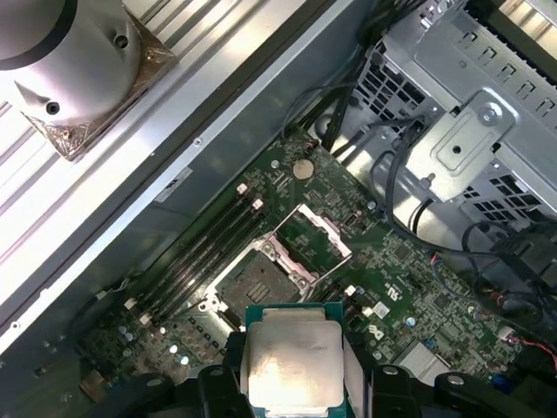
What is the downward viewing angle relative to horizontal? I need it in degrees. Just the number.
84
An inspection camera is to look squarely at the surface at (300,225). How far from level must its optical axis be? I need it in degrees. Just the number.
88
